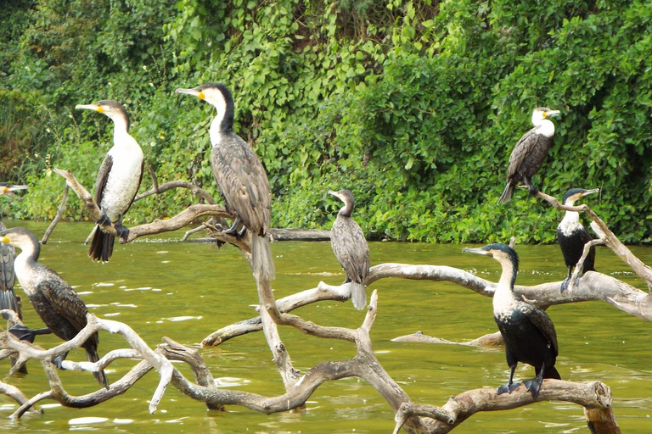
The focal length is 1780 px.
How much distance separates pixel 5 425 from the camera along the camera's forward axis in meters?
9.04

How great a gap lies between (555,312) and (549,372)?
6314 millimetres

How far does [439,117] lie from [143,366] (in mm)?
16034

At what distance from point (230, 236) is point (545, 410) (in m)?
1.94

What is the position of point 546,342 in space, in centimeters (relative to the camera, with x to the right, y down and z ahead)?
(103, 59, 827)

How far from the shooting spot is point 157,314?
1486cm

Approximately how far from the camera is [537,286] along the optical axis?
37.8 feet

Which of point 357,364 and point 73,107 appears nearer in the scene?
point 357,364

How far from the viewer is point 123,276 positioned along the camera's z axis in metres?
19.1

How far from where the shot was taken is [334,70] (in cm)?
2947

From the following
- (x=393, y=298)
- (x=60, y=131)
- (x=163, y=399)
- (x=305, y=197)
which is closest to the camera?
(x=163, y=399)

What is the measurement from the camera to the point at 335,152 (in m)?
30.3

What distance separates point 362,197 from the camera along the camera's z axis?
26516 mm

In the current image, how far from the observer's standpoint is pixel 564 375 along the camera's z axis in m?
10.7

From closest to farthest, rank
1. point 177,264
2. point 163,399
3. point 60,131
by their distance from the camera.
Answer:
point 163,399 < point 177,264 < point 60,131

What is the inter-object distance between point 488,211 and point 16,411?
48.8 ft

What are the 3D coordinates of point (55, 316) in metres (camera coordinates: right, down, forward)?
(-1.56, 0.58, 10.24)

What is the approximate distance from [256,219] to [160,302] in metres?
6.86

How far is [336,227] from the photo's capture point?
1389 cm

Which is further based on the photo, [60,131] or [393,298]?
[60,131]

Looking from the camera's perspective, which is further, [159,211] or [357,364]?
[159,211]

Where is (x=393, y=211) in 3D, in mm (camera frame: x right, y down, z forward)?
(935, -76, 24594)

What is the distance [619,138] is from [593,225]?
488 inches
